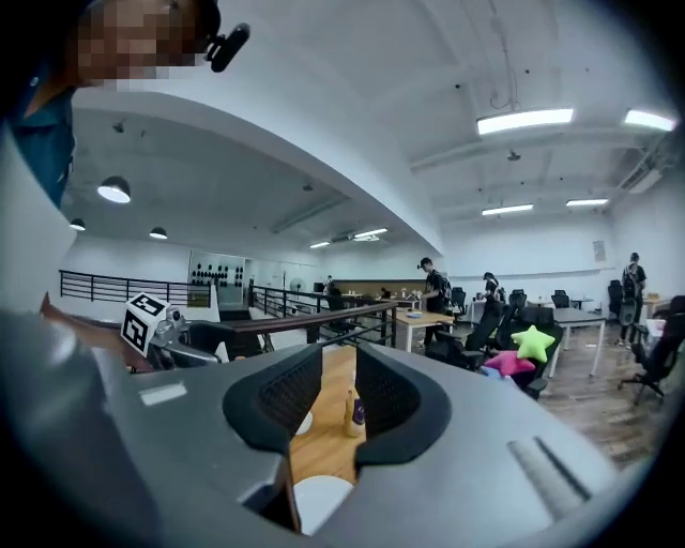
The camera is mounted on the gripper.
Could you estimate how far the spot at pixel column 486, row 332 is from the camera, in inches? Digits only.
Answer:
51
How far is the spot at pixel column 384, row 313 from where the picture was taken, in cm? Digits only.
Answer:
211
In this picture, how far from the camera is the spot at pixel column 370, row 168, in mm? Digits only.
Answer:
1703
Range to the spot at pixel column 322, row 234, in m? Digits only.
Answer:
6.27
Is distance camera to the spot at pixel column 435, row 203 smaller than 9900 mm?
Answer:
Yes.
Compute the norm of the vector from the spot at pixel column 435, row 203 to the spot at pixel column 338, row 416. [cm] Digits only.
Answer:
510
